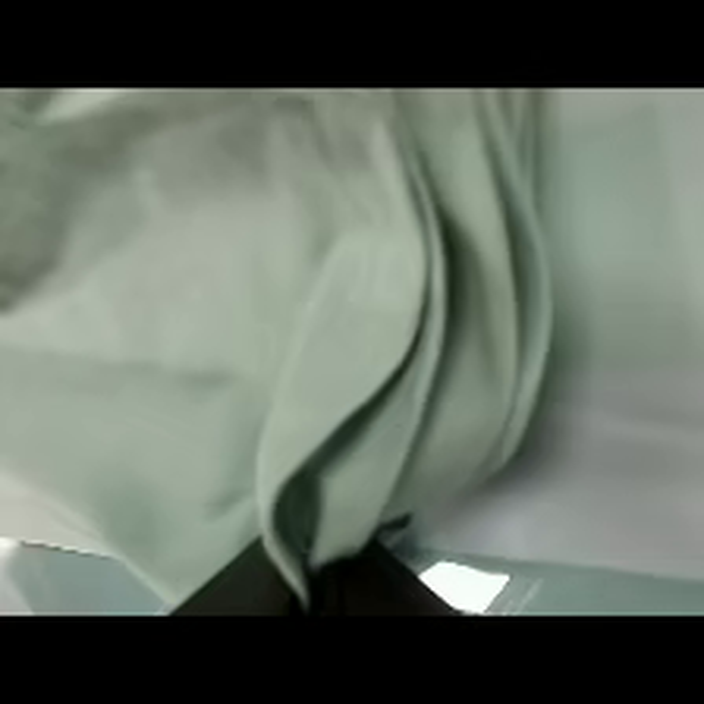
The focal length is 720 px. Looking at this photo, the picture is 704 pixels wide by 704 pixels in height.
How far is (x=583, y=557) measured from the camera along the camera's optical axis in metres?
0.15

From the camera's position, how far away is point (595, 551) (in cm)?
14.3

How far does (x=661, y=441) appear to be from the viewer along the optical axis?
0.411ft

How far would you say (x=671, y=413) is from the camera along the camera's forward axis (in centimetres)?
12.3

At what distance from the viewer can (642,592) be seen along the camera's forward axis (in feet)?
0.46

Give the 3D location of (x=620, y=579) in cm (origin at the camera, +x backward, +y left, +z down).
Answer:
(-14.2, -6.2, 3.7)

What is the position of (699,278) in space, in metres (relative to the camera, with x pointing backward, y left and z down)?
(-0.113, -0.061, -0.018)

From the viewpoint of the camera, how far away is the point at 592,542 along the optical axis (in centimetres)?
14.3

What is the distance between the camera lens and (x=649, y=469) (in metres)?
0.13

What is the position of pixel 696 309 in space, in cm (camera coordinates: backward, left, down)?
(-11.4, -6.2, -1.3)

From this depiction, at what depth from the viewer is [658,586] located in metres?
0.14

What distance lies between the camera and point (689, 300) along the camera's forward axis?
0.11m
